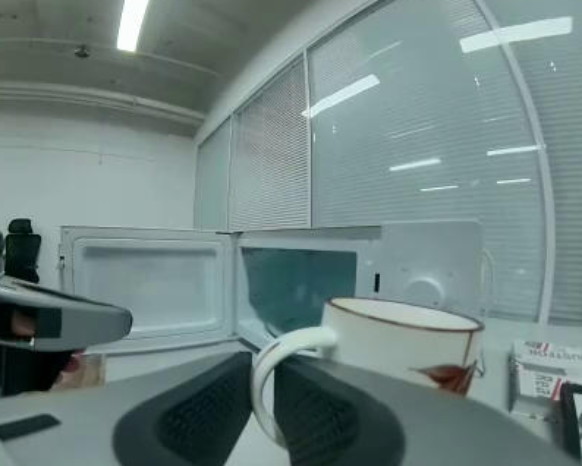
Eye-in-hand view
**Question:** delta depth the surface at <101, 217> vs the surface at <156, 235>?
**Answer:** Around 183 cm

**Question:** What depth does the camera see the surface at <88, 81> at?
**Answer:** Around 180 cm

**Question:** Which has the larger depth value, the surface at <164, 122> or the surface at <226, 76>?
**Answer:** The surface at <164, 122>

